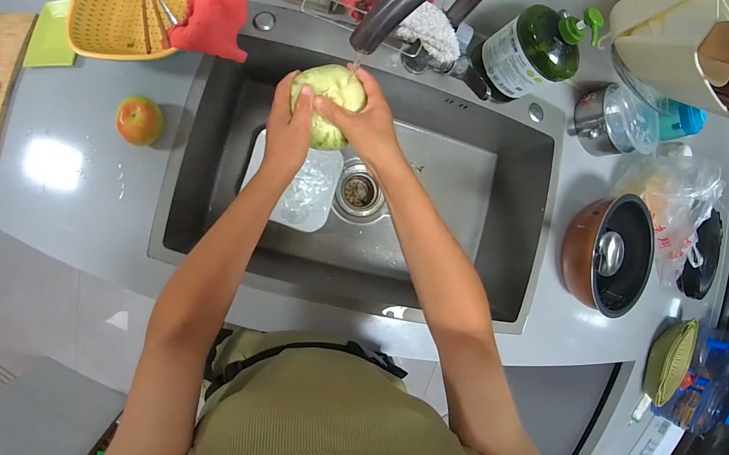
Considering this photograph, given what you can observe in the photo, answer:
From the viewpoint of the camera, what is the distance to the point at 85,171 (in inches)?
16.78

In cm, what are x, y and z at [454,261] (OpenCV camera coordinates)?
(10.0, 3.8, 37.6)

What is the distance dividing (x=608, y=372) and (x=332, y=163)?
3.225 feet

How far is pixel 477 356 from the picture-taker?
0.332m

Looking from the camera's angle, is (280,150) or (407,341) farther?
(407,341)

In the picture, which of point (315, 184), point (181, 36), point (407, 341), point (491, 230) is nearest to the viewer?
point (181, 36)

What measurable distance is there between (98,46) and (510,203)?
2.697 feet

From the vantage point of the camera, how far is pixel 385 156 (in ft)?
1.246

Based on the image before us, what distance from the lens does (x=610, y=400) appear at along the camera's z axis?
2.424ft

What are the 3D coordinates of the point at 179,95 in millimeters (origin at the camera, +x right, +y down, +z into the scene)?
(-278, -197, 447)

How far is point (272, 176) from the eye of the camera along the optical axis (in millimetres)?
365

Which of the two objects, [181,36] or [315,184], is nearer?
[181,36]

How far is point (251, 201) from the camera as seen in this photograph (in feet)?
1.159

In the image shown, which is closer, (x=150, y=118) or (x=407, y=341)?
(x=150, y=118)

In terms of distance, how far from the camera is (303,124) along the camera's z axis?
0.376m

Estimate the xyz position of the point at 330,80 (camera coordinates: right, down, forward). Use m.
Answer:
(-0.038, -0.175, 0.388)

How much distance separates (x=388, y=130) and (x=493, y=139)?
488mm

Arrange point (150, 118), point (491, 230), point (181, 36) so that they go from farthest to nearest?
point (491, 230) > point (150, 118) > point (181, 36)

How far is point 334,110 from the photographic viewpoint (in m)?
0.380

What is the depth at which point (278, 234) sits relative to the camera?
26.75 inches

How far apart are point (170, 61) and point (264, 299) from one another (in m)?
0.401

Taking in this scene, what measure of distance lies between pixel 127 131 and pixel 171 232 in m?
0.166

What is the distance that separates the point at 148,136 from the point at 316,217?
35.2cm
